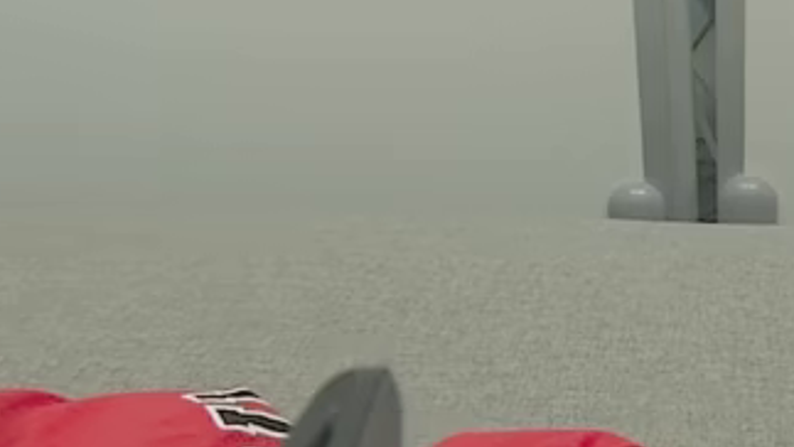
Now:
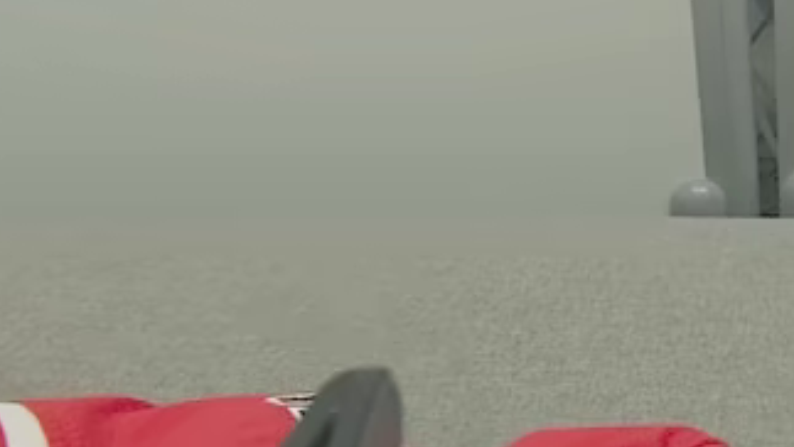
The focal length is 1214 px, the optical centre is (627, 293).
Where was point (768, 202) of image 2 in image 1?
[706, 207]
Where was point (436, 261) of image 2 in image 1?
[366, 258]
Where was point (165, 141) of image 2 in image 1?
[95, 127]
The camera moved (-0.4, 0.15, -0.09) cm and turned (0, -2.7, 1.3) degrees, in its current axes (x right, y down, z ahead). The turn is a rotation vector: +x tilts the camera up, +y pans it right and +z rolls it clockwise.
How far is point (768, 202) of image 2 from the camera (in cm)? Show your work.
Same point in image 1: (706, 207)
Lens distortion: small
With the camera's turn undone = (706, 207) rotated by (0, 2.7, -1.3) degrees = (762, 204)
Parallax in x = 762 − 768 = -6 px, too small to triangulate
Estimated depth ≈ 83.0 cm
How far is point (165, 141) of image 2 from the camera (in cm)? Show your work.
Same point in image 1: (95, 127)
Lens distortion: small
With the camera's turn undone = (95, 127) rotated by (0, 2.7, -1.3) degrees = (158, 141)
Parallax in x = 158 − 165 = -7 px, too small to triangulate
Estimated depth ≈ 85.7 cm
